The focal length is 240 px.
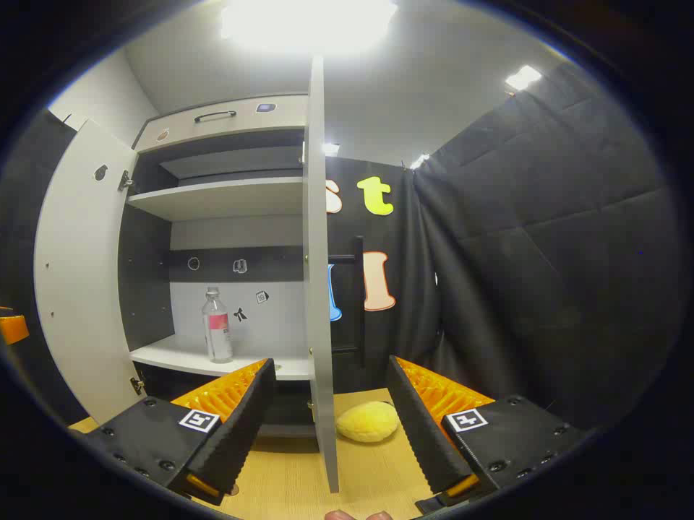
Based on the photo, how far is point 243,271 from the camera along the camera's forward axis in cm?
69.5

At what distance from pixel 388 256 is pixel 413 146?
107.8 cm

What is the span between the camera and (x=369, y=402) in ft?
1.964

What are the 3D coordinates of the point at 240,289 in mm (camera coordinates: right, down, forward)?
(-348, 108, 690)

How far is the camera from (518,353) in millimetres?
616

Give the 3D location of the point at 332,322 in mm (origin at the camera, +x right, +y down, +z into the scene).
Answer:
(-57, 296, 925)

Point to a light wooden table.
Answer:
[295,480]

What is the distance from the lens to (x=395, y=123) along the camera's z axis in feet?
5.162

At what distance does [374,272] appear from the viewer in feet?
3.588

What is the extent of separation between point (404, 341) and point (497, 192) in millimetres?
885

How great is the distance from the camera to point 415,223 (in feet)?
4.086

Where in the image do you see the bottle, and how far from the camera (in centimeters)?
[217, 326], 45.8 centimeters

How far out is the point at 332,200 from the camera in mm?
1101

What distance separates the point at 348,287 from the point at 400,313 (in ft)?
1.078

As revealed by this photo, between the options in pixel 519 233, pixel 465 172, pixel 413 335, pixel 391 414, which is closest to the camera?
pixel 391 414

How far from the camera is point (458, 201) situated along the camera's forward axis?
0.960 m

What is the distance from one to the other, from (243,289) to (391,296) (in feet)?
2.288

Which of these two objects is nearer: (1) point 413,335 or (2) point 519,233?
(2) point 519,233

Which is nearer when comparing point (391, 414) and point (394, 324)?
point (391, 414)
